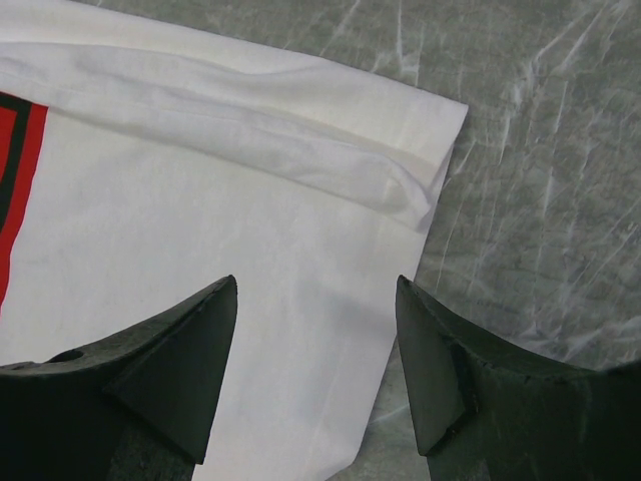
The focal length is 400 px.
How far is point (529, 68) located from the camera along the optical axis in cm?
20.2

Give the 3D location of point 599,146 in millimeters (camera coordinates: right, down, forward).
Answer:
(141, -48, 203)

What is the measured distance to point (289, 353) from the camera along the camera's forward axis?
21.6cm

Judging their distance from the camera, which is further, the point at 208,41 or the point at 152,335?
the point at 208,41

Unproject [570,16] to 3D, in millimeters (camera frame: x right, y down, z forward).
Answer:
(124, -113, 199)

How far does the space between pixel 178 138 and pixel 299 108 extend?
63 millimetres

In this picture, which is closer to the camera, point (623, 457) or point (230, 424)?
point (623, 457)

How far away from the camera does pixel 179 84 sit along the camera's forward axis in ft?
0.665

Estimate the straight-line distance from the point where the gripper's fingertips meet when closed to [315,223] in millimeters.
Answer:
68

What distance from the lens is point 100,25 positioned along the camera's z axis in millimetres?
210

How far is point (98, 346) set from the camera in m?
0.084

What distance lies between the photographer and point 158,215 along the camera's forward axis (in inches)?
8.54

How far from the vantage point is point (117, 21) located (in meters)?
0.208

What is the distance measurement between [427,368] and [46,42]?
255 millimetres

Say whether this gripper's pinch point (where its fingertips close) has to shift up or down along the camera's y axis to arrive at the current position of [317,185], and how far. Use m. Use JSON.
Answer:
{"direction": "up", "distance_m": 0.044}

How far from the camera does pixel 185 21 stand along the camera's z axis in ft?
0.693

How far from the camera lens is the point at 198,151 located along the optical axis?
0.214 metres

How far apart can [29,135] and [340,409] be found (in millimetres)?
230

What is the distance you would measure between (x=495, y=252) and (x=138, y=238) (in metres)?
0.195

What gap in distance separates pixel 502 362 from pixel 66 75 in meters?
0.221

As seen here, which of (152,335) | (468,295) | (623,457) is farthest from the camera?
(468,295)

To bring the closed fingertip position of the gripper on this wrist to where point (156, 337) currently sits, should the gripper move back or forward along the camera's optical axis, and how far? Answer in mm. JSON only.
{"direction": "back", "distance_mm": 61}

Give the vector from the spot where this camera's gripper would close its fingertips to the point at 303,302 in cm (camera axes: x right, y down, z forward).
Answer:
(-0.8, 1.6, 6.5)

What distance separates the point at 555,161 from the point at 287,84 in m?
0.145

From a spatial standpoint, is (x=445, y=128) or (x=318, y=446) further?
(x=318, y=446)

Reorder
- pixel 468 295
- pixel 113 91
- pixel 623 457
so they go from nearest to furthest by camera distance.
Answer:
pixel 623 457, pixel 113 91, pixel 468 295

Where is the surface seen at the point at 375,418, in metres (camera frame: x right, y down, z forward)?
(0.026, 0.100, 0.217)
